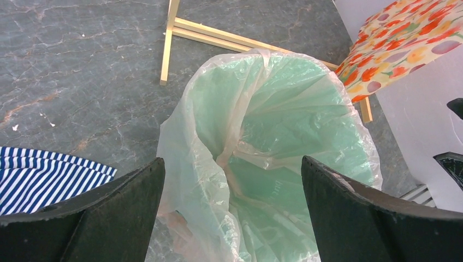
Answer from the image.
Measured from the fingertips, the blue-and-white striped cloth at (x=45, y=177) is 36.2 centimeters away.
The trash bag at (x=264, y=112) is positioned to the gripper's right.
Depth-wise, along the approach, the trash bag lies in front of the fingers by 18.8 centimeters.
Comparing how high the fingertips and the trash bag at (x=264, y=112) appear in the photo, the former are lower.
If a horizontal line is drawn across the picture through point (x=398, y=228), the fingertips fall above it.
